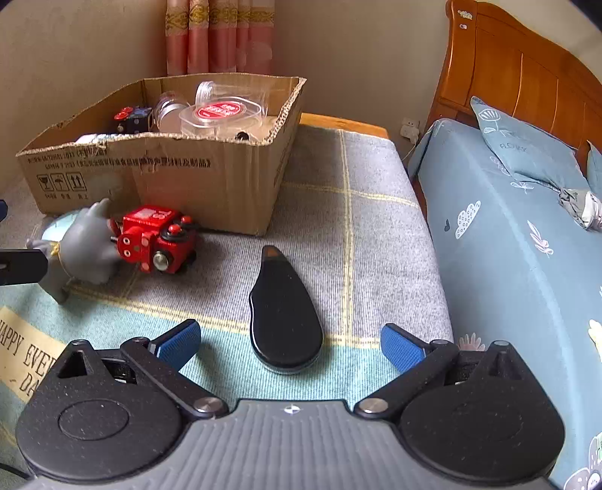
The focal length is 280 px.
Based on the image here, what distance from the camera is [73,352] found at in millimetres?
71

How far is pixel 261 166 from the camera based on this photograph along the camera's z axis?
0.532 feet

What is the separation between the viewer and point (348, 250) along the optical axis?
8.28 inches

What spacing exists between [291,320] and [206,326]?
0.051 metres

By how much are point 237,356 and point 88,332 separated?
10.3 cm

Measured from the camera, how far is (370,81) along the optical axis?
106.1 cm

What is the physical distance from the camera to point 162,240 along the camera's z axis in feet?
0.508

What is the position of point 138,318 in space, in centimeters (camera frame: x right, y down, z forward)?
(-9.6, 3.8, 15.6)

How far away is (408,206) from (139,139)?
9.50 inches

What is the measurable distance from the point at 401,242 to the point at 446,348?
150 mm

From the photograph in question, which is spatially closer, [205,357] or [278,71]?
[205,357]

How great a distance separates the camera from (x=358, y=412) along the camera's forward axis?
55 mm

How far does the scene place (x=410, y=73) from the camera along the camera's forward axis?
0.987m

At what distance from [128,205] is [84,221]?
0.143ft

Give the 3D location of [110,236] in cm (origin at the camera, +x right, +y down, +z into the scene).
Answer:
(-12.0, -1.5, 15.9)

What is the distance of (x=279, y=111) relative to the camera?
0.356 meters

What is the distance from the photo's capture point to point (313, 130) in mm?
359

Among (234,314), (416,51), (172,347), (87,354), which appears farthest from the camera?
(416,51)

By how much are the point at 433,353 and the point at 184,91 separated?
1.411 feet

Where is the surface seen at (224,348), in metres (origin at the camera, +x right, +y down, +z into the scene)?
(-0.038, 0.051, 0.151)

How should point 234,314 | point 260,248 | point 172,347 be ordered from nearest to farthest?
point 172,347 < point 234,314 < point 260,248

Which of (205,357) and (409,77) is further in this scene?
(409,77)
